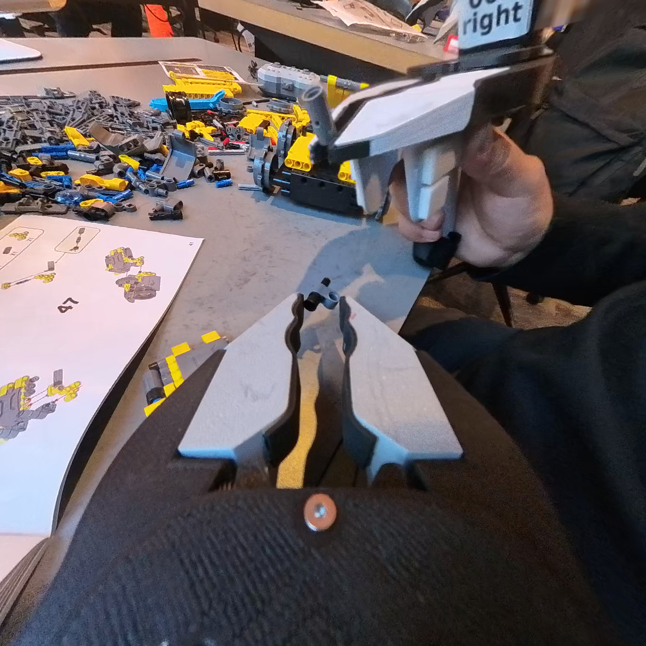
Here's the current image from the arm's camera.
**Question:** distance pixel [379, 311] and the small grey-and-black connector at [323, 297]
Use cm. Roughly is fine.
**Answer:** 7

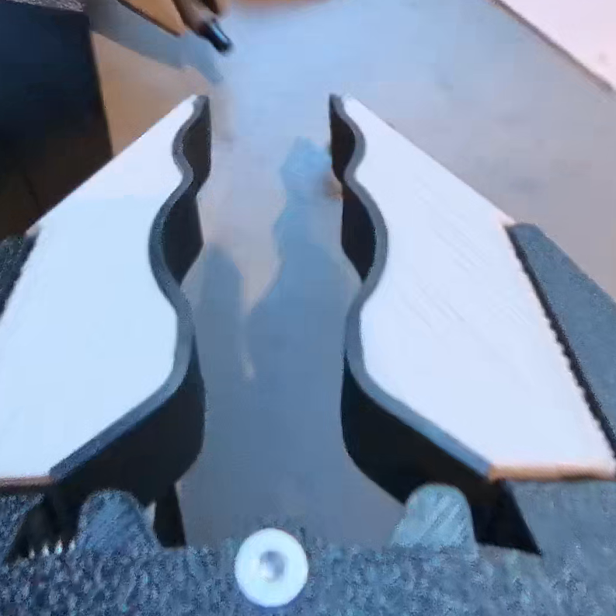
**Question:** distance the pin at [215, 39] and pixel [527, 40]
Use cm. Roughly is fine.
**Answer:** 11

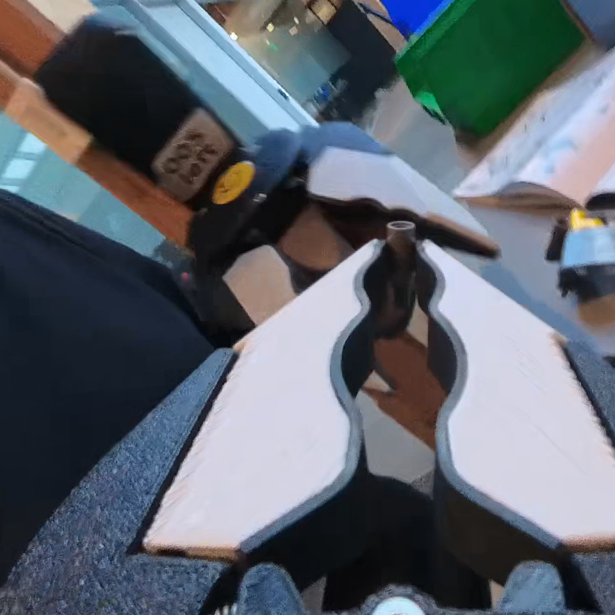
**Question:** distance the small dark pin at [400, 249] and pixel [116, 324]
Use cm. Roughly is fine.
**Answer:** 22

